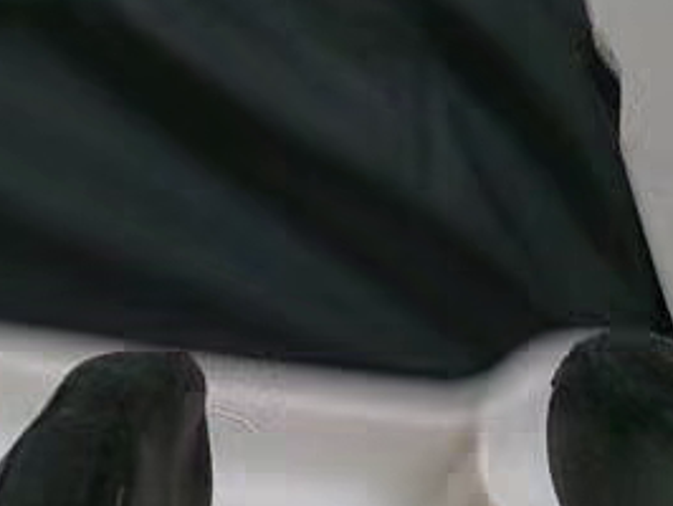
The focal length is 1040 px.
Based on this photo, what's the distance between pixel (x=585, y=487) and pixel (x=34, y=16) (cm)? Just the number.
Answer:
24.8
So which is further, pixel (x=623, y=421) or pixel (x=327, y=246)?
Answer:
pixel (x=327, y=246)
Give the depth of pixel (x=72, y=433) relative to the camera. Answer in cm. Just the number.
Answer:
7.4
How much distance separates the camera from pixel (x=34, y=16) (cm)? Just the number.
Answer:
29.8
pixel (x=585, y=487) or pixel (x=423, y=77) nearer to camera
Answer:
pixel (x=585, y=487)
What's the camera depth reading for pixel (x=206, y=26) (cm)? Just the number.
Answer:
29.6
